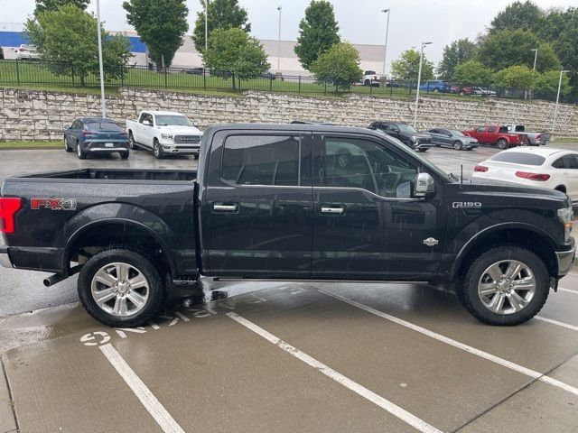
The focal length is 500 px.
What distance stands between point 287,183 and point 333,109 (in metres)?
34.7

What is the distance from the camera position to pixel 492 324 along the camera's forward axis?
16.9 feet

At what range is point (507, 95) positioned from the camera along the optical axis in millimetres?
49625

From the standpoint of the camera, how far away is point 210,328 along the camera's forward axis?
5027 millimetres

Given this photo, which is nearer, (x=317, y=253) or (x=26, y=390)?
(x=26, y=390)

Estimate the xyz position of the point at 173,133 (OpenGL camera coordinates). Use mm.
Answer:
(-4552, 3267, -19812)

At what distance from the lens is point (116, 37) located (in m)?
30.8

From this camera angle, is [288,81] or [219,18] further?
[219,18]

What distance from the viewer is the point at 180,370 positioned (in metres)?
4.16

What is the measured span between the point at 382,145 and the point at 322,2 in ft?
173

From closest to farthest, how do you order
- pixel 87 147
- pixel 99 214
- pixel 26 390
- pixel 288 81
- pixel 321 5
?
pixel 26 390, pixel 99 214, pixel 87 147, pixel 288 81, pixel 321 5

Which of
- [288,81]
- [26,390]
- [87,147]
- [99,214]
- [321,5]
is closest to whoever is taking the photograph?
[26,390]

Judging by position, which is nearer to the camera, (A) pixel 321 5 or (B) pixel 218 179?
(B) pixel 218 179

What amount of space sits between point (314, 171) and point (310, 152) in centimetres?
20

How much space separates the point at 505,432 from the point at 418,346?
1373mm

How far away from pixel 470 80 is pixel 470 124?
6.46 m

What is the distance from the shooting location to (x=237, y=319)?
17.3ft

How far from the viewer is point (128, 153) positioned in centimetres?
2012

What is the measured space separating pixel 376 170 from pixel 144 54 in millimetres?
62839

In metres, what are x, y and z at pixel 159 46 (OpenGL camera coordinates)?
(-11.60, 15.23, -44.84)

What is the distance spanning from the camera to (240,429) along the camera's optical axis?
334 centimetres

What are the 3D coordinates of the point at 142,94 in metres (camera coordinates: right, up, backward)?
(-8.80, 7.34, -30.06)

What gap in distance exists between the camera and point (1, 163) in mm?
17703
